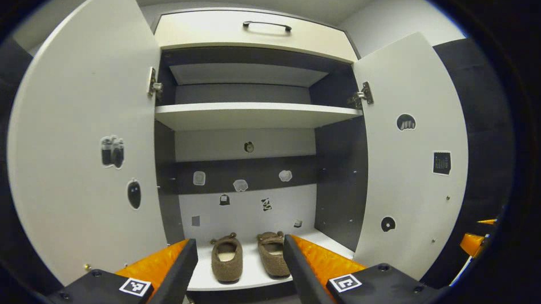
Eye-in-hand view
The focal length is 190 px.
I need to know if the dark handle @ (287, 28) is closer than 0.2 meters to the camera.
No.

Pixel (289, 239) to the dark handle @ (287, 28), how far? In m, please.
0.506

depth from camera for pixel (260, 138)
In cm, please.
62.9

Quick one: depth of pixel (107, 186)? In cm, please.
12.1

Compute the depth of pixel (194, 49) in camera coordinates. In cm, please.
33.3

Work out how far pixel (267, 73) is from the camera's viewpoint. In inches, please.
21.6

